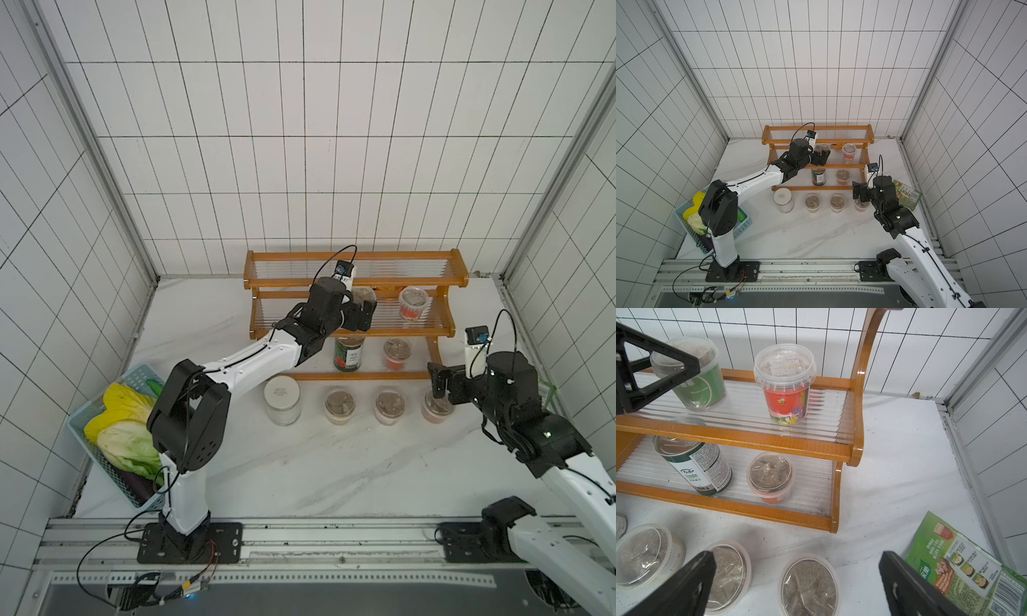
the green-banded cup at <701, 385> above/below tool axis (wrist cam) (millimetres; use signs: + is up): +72
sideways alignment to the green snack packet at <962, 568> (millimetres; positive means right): +249
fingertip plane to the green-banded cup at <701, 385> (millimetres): 168
